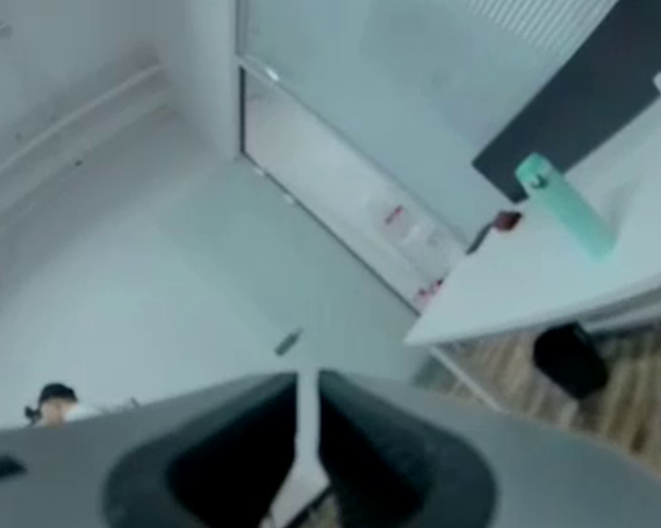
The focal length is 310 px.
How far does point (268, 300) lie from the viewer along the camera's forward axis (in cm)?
214.5

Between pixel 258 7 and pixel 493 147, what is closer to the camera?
pixel 493 147

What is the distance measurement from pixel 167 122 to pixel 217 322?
1.971 m

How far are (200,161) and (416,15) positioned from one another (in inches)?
87.10

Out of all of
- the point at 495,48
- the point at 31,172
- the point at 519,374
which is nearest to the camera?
the point at 495,48

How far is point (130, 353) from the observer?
193.4 cm

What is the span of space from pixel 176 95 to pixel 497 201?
9.158ft

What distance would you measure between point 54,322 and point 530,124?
3059 mm

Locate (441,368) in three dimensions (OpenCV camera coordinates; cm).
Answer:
(82.6, 77.9, 224.4)

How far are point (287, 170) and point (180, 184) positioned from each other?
102.5cm

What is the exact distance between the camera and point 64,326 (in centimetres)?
186.9

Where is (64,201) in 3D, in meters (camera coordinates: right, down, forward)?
(-2.346, -0.499, 2.131)

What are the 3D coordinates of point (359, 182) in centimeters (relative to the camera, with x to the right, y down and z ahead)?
(28.4, -77.2, 288.0)

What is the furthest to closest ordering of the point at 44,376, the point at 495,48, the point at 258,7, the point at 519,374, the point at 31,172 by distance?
the point at 31,172 → the point at 44,376 → the point at 519,374 → the point at 258,7 → the point at 495,48

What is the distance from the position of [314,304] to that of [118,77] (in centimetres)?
260.7

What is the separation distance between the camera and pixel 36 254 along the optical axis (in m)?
1.953

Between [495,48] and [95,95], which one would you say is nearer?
[495,48]

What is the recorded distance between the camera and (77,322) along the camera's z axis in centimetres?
189.8

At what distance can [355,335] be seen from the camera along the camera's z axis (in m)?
2.194

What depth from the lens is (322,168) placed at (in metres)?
2.939

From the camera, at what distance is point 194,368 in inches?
78.45

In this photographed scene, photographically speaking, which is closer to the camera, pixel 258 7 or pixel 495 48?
pixel 495 48

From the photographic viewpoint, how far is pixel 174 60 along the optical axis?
198.7cm
